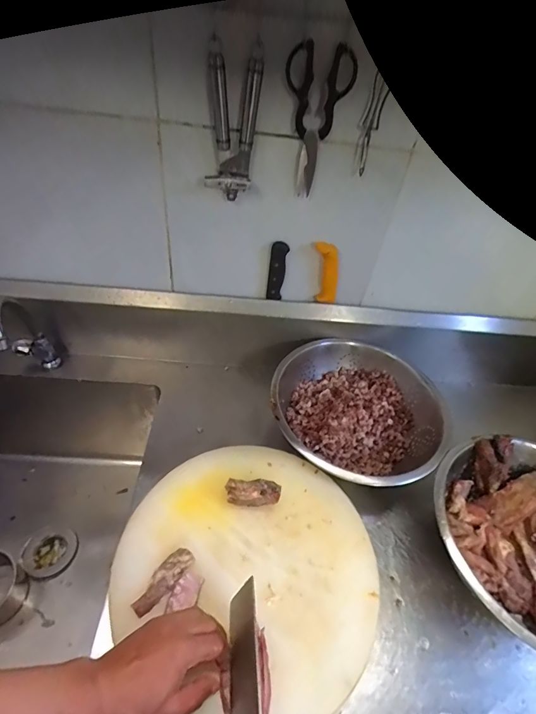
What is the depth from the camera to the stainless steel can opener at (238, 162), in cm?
53.2
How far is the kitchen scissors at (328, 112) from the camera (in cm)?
53.7
